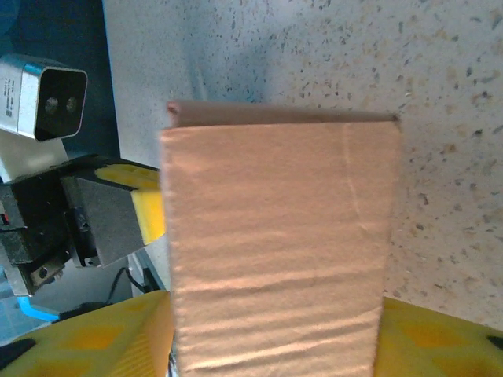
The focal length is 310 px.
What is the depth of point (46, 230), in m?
0.176
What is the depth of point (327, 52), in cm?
13.3
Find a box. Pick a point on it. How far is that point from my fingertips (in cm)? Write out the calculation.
Where the fingertips would meet: at (257, 305), depth ≈ 9.3 cm
Box: at (278, 192), depth ≈ 5.9 cm
Forward = object depth - fingertip depth = 5.9 - 9.3 = -3.4 cm
Right of the fingertips ≈ 0.4 cm
Down from the fingertips ≈ -3.4 cm
Straight-line distance = √(forward² + right² + down²) = √((-3.4)² + 0.4² + (-3.4)²) = 4.8 cm
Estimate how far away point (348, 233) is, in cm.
6.4
